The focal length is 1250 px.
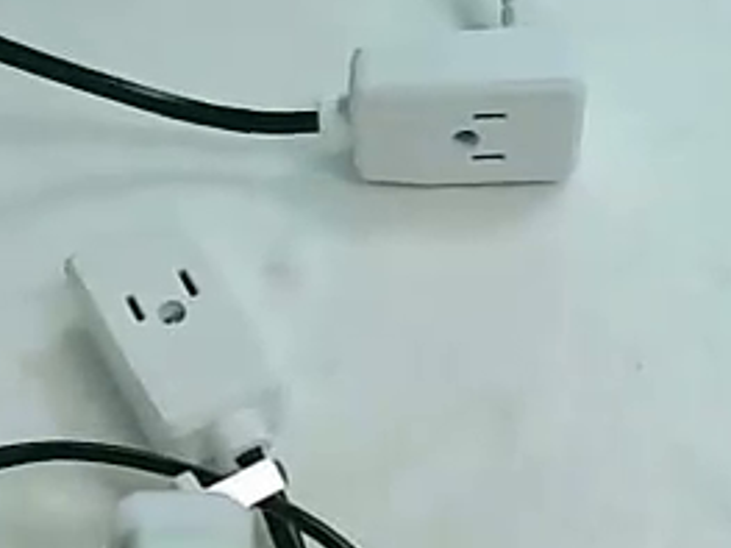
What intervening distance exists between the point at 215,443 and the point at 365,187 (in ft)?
0.280

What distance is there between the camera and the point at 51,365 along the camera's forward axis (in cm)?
27.0

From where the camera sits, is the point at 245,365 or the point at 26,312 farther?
the point at 26,312

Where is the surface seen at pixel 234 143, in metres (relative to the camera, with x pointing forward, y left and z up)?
(0.313, 0.032, 0.032)

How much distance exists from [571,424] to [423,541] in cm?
4.1

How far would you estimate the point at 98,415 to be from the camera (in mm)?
261

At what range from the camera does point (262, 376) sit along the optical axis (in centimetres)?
24.7

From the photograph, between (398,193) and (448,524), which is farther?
(398,193)

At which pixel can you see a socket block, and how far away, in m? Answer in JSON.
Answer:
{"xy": [165, 312], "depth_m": 0.253}

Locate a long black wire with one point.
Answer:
(43, 59)

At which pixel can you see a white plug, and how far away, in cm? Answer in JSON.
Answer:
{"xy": [184, 538], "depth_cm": 14.0}

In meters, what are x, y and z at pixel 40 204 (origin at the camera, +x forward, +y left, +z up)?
(0.301, 0.079, 0.017)

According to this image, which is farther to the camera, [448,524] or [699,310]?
[699,310]

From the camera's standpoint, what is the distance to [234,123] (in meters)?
0.302

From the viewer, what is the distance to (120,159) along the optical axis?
311 millimetres

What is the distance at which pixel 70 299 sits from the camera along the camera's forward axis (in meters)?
0.282

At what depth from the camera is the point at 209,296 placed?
0.837 feet

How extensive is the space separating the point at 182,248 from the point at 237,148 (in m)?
0.056

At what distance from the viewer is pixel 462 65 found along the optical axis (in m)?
0.287
